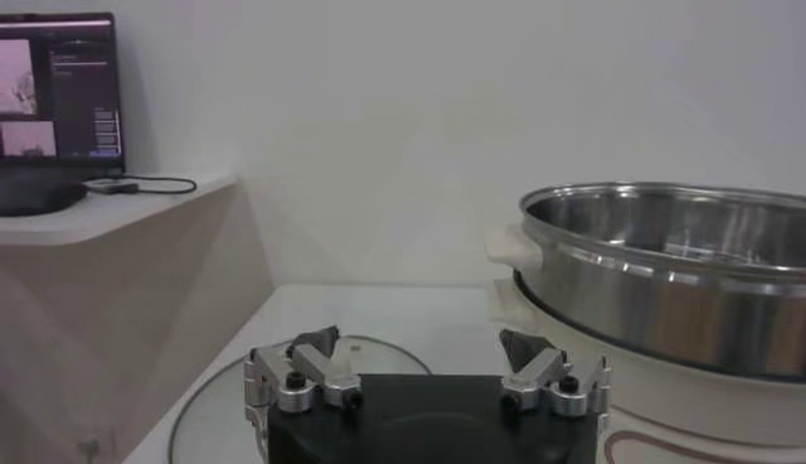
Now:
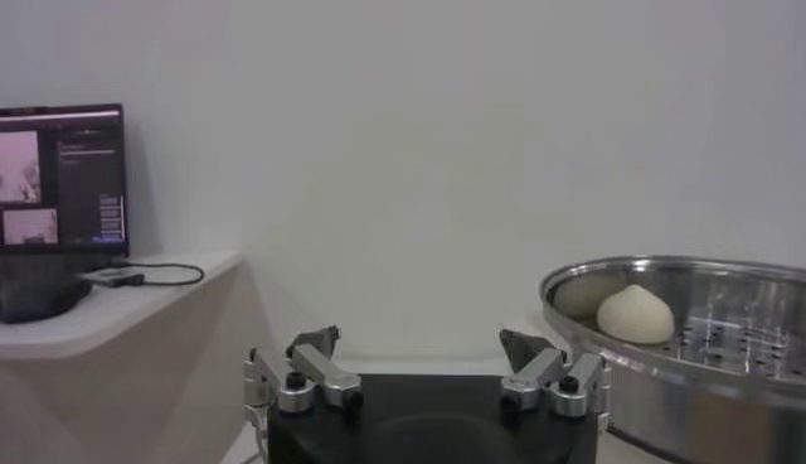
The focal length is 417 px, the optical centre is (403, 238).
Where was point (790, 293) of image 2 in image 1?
[765, 217]
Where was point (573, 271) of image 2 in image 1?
[557, 193]
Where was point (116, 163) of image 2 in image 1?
[110, 76]
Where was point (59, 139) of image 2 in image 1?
[52, 49]
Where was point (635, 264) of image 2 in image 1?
[619, 190]
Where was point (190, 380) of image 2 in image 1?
[189, 296]
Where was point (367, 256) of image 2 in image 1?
[359, 181]
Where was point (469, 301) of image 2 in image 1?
[458, 230]
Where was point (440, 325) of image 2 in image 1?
[428, 252]
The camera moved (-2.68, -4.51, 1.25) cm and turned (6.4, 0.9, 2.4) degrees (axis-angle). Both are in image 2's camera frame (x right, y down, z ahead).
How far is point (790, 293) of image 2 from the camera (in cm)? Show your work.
Match in image 1: (765, 217)
Lens distortion: small
Corrected for the turn = (765, 217) rotated by (-6.4, -0.9, -2.4) degrees = (753, 249)
Parallax in y = 249 - 293 = -44 px
Pixels from centre = 249 - 238 = 11 px
Depth = (focal length · move down - pixels from centre · move ahead) / parallax = (417 · (-4.51) - 11 · 1.25) / (-44) = (-1880.67 - 13.75) / (-44) = -1894.42 / (-44) = 43.1 cm
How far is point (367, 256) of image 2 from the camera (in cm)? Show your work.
Match in image 1: (359, 181)
Lens distortion: small
Corrected for the turn = (359, 181) rotated by (-6.4, -0.9, -2.4) degrees = (351, 230)
Parallax in y = 230 - 256 = -26 px
Pixels from centre = 230 - 238 = -8 px
Depth = (focal length · move down - pixels from centre · move ahead) / parallax = (417 · (-4.51) - (-8) · 1.25) / (-26) = (-1880.67 - (-10)) / (-26) = -1870.67 / (-26) = 71.9 cm
